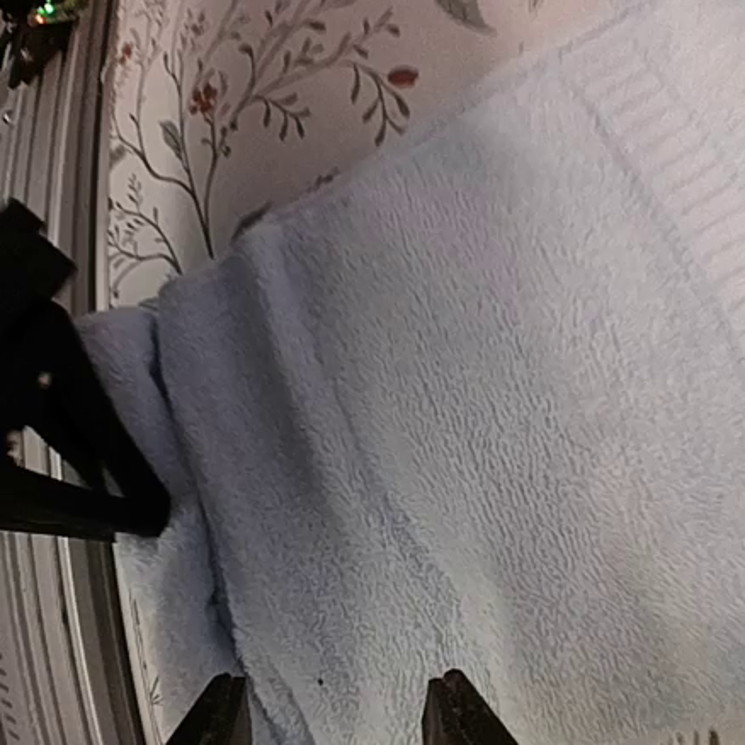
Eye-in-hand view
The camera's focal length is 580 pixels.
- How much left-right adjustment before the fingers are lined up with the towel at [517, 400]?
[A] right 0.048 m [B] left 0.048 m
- [A] right 0.048 m
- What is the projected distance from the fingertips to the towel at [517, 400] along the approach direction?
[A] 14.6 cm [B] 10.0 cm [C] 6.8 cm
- [C] 6.8 cm
